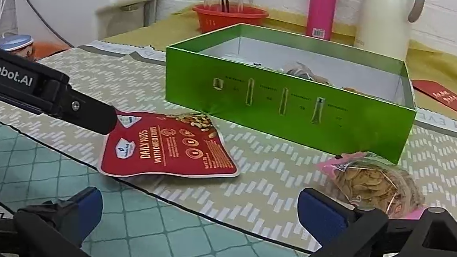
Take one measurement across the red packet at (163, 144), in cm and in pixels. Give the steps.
Actual span ≈ 10.8 cm
Endpoints: (105, 143), (223, 147)
Span in pixels = √((223 - 105)² + (147 - 143)²) = 118 px
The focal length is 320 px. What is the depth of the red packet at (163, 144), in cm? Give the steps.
Distance from the camera = focal length · actual span / span in pixels = 320 · 10.8 / 118 = 29.3 cm
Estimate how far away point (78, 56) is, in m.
0.552
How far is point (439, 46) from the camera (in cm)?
63.4
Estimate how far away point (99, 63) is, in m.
0.520
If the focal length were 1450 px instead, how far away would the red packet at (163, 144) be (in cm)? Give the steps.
Distance from the camera = focal length · actual span / span in pixels = 1450 · 10.8 / 118 = 132.7 cm
